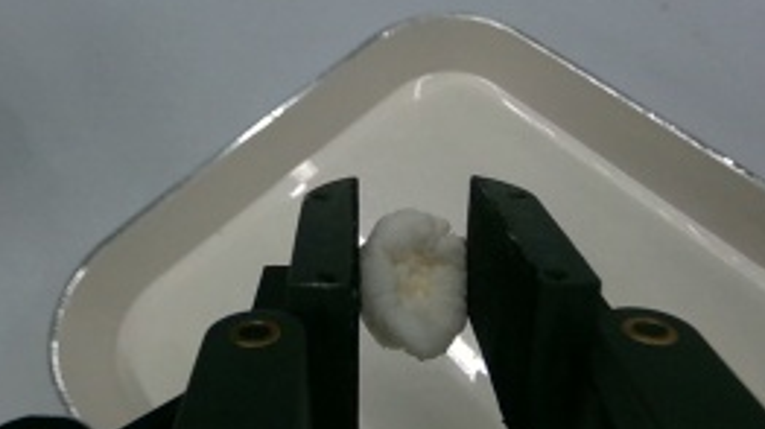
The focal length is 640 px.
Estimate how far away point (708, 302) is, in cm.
14.5
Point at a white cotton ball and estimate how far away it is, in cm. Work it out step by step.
Location: (410, 252)
Endpoints: (414, 211), (414, 354)
Apparent size = 354 - 211 = 143 px
Physical size ≈ 2.0 cm
Distance = focal length · physical size / apparent size = 640 · 2.0 / 143 = 9.0 cm
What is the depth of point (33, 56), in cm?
23.9
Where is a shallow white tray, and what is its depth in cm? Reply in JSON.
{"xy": [451, 103], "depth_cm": 19.0}
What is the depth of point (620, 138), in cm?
16.3
